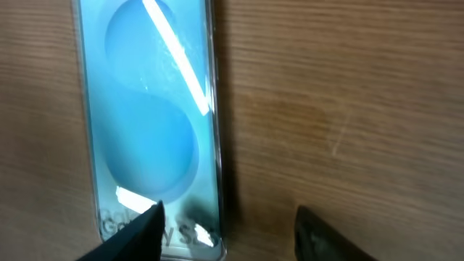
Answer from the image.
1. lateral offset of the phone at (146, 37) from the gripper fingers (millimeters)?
left by 38
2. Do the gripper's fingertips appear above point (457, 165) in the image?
no
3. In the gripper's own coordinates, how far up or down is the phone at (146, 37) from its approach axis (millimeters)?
up by 65
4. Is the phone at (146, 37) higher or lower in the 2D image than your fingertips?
higher
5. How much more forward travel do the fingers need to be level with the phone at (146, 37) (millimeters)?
40
